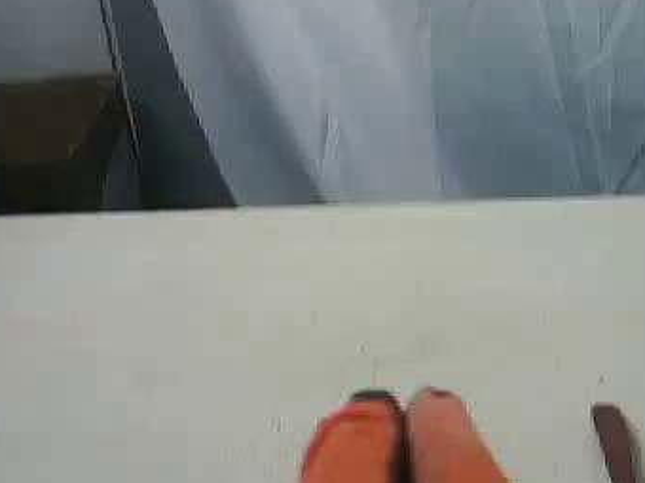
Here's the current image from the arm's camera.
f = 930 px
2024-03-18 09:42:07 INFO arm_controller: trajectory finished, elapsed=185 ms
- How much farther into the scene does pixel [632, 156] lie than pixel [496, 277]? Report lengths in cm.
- Looks like 21.2 centimeters.
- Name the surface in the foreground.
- A plain white tabletop.
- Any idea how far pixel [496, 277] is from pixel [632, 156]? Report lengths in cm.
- Just about 28.4 centimeters.
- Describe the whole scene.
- A pale, mostly bare tabletop fills the lower part of the view, with two orange gripper fingertips reaching in from the bottom edge and a dark reddish-brown object at the lower right. Behind the table hangs a bluish-grey, creased sheet or curtain, and a dark brown boxy object sits at the upper left. The picture is somewhat blurry.
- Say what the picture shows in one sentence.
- The picture shows an orange-tipped gripper over a mostly empty white table, with a dark reddish-brown object off to the right and a creased bluish-grey sheet behind.
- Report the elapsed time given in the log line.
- The elapsed time is 185 ms.
